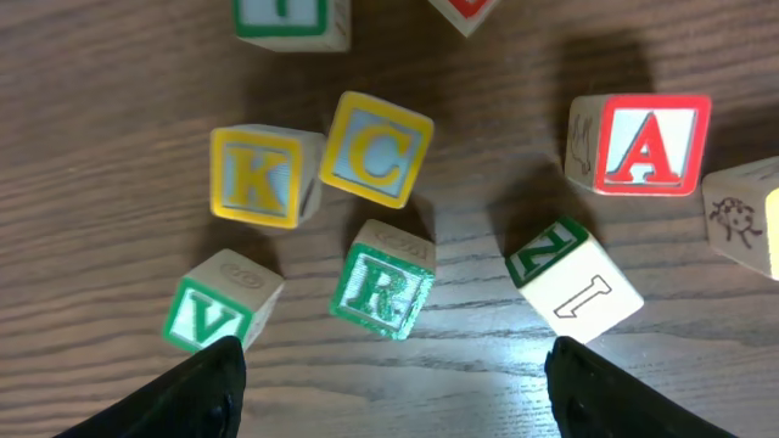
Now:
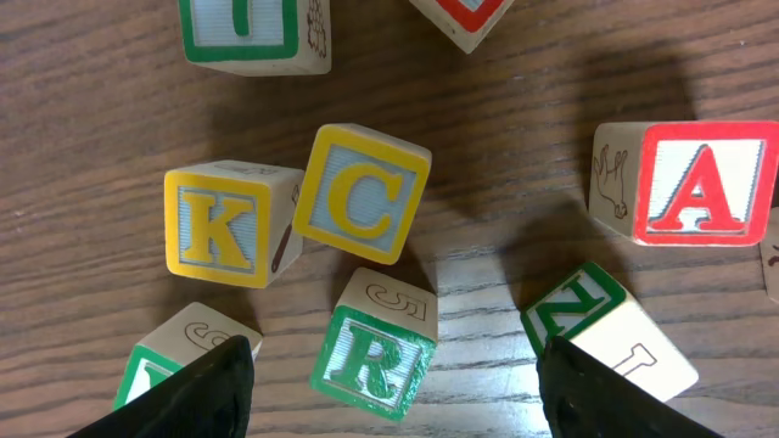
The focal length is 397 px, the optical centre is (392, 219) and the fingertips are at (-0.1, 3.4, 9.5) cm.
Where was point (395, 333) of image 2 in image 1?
[401, 266]
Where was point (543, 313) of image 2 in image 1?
[523, 256]
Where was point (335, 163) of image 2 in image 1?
[355, 124]
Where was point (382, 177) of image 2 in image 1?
[394, 135]
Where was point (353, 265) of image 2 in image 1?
[364, 217]
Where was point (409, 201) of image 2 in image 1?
[415, 156]
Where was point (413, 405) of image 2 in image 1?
[412, 336]
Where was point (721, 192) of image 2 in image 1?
[663, 151]
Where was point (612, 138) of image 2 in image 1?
[582, 108]
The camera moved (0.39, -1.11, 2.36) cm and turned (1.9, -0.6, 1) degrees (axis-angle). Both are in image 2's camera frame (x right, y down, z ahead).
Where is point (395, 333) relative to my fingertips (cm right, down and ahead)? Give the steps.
Match in image 1: (401, 266)
Lens distortion: small
Without the rotation = (401, 266) rotated by (-1.9, 0.6, -1) degrees = (406, 279)
Parallax in y = 279 − 333 = -54 px
Pixels from centre = 279 − 219 = 60 px
Depth = (focal length × move down − pixels from centre × move ahead) ÷ parallax = (397 × (-1.11) − 60 × 2.36) ÷ (-54) = (-440.67 − 141.6) ÷ (-54) = -582.27 ÷ (-54) = 10.8 cm
Right of the camera = (x − centre x) × depth ÷ focal length = (395 − 392) × 10.8 ÷ 397 = 0.1 cm
Down from the camera = (y − centre y) × depth ÷ focal length = (333 − 219) × 10.8 ÷ 397 = 3.1 cm
From the fingertips = (right, down, depth) − fingertips = (0.1, 3.1, 10.8) − (-0.1, 3.4, 9.5) = (0.2, -0.3, 1.3) cm
Between the fingers? maybe
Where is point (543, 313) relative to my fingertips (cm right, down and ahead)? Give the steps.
Match in image 1: (523, 256)
Lens distortion: small
Without the rotation = (523, 256) rotated by (-1.9, 0.6, -1) degrees = (529, 267)
Parallax in y = 267 − 313 = -46 px
Pixels from centre = 267 − 219 = 48 px
Depth = (focal length × move down − pixels from centre × move ahead) ÷ parallax = (397 × (-1.11) − 48 × 2.36) ÷ (-46) = (-440.67 − 113.28) ÷ (-46) = -553.95 ÷ (-46) = 12.0 cm
Right of the camera = (x − centre x) × depth ÷ focal length = (543 − 392) × 12.0 ÷ 397 = 4.6 cm
Down from the camera = (y − centre y) × depth ÷ focal length = (313 − 219) × 12.0 ÷ 397 = 2.8 cm
From the fingertips = (right, down, depth) − fingertips = (4.6, 2.8, 12.0) − (-0.1, 3.4, 9.5) = (4.7, -0.6, 2.5) cm
Between the fingers? no
